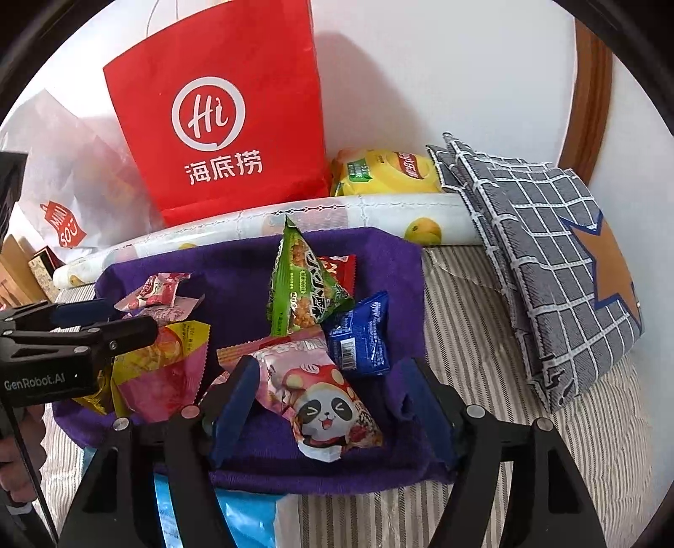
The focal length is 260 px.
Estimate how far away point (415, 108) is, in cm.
28.6
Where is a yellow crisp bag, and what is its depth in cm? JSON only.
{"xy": [359, 172], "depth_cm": 28.3}
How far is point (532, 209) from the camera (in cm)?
22.9
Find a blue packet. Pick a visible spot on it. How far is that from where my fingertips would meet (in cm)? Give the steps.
Where the fingertips would meet: at (334, 364), depth ≈ 12.9 cm
Blue packet: at (354, 335), depth ≈ 17.8 cm
Forward = object depth − fingertip depth = 17.8 − 12.9 = 4.9 cm
Right of the fingertips ≈ 1.4 cm
Down from the fingertips ≈ -0.7 cm
Total distance = √(forward² + right² + down²) = √(4.9² + 1.4² + (-0.7)²) = 5.1 cm
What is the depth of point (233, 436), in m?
0.08
